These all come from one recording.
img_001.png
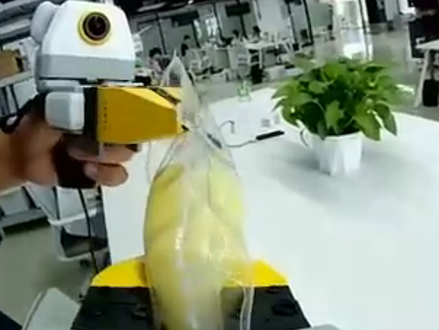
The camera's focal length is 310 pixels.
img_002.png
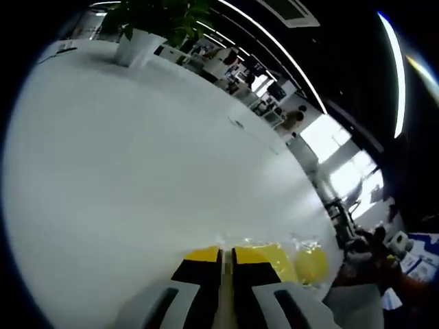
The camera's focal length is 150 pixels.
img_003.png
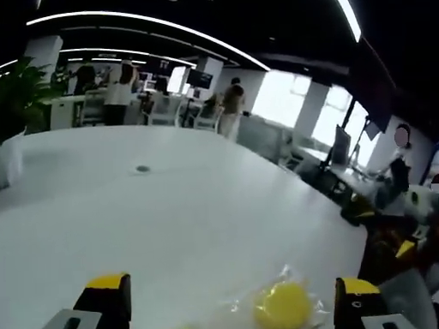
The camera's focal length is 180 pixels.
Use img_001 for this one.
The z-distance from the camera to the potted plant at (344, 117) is 72 cm.
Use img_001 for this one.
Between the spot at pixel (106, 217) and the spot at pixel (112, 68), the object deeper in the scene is the spot at pixel (106, 217).
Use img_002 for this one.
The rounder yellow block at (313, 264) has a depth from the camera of 18 cm.
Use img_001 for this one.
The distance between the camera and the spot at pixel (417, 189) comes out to 66 cm.
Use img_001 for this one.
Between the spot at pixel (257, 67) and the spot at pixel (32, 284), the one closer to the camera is the spot at pixel (32, 284).
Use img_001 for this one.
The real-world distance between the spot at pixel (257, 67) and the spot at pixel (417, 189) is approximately 537 cm.
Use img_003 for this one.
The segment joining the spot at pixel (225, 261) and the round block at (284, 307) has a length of 13 cm.
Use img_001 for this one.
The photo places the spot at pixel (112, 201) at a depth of 94 cm.
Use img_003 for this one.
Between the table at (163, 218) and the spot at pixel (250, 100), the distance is 586 cm.
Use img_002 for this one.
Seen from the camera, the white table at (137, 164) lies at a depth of 14 cm.
